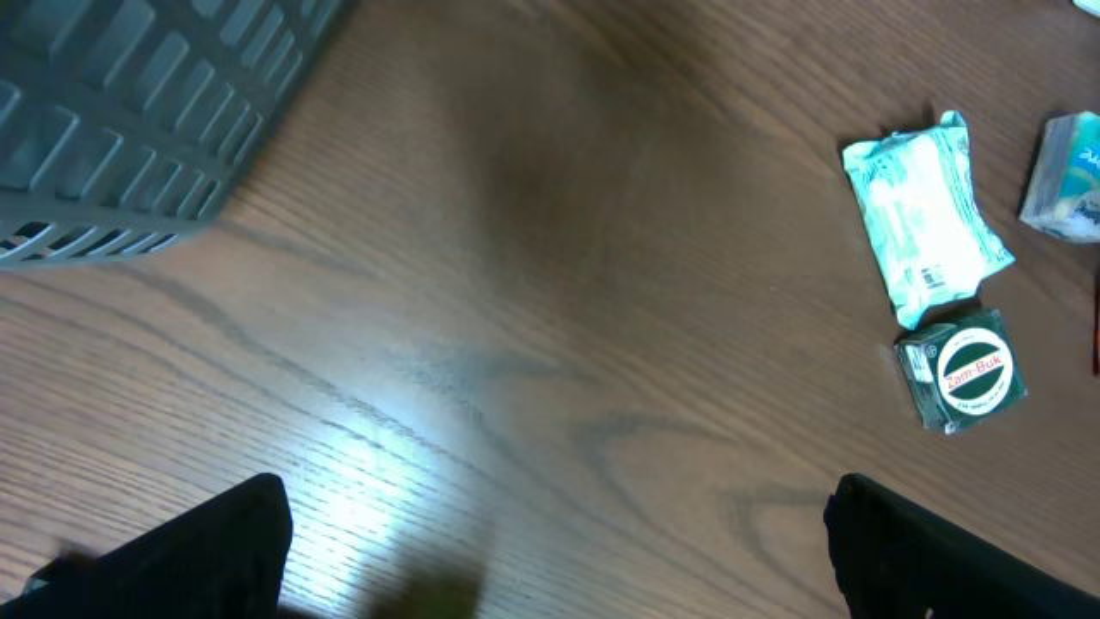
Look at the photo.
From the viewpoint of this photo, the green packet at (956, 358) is 35.2cm away.
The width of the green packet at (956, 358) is 7.0cm.
